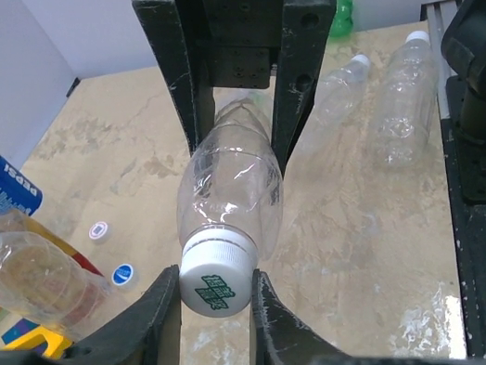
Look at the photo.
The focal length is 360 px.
Operator: To crop this photo so the blue cap near (123, 272) is cut out but the white cap near (221, 258) stays in, which side should be trimmed: right or left?
Robot: left
Operator: Pulling a string tight with the white cap near (221, 258) as the anchor and the blue cap near (123, 272) as the far end, which way does it stretch in the image, right or left?
Robot: left
Operator: If the two objects were actually the same size, which would look bigger in the image, the blue cap near (123, 272) or the white cap near (221, 258)?
Robot: the white cap
